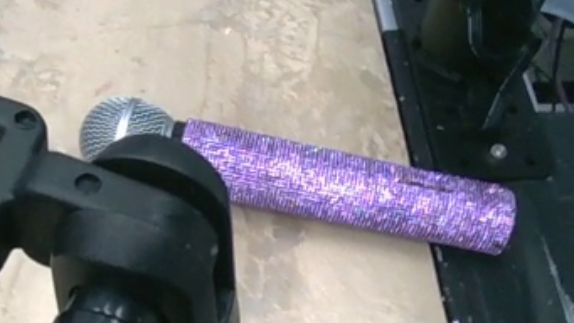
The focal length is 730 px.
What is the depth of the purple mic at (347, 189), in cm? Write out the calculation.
Actual size ≈ 23.6 cm
Endpoints: (81, 126), (510, 229)
Size in pixels = √((510 - 81)² + (229 - 126)²) = 441 px
Distance from the camera = focal length · actual size / size in pixels = 730 · 23.6 / 441 = 39.1 cm
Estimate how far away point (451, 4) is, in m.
0.428
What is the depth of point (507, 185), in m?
0.427
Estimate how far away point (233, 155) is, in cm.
39.2
